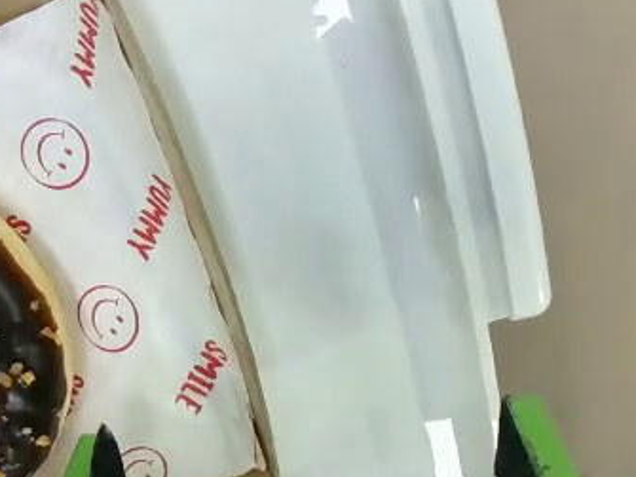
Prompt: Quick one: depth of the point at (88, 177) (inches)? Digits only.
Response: 5.9

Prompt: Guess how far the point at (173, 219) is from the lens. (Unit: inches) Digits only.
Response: 6.2

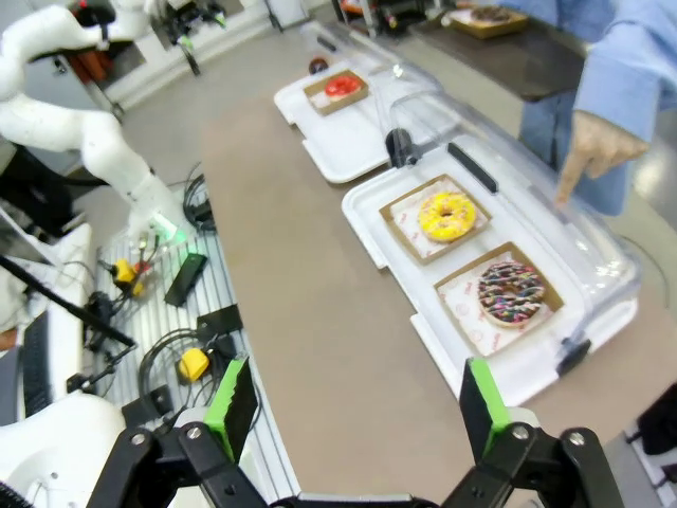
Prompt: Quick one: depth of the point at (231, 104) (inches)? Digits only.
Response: 110.2

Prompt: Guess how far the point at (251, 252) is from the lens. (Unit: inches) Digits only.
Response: 28.0

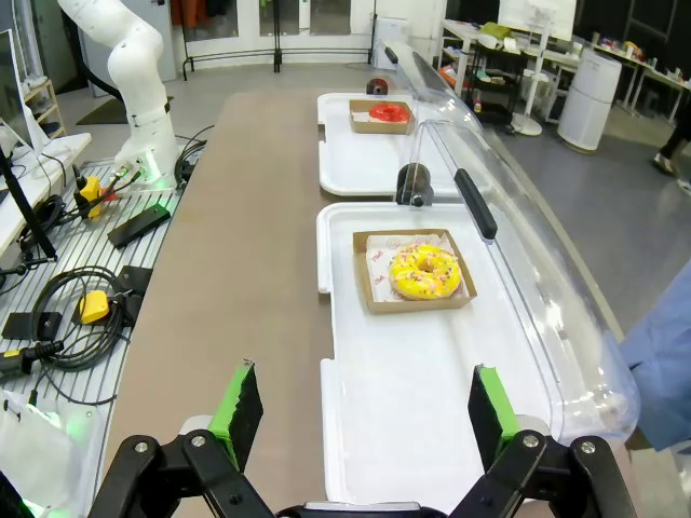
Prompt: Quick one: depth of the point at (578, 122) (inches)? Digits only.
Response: 105.8

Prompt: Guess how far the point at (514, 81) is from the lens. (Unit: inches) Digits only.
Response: 108.3

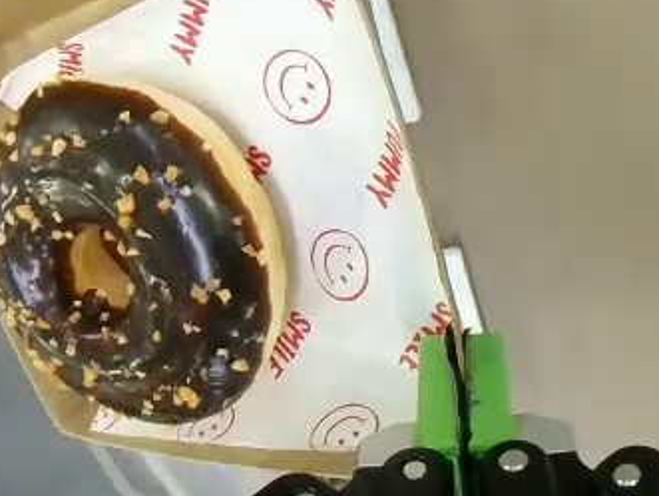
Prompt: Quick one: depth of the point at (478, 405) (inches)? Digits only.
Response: 4.9

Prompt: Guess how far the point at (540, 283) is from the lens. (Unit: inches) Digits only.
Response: 20.8

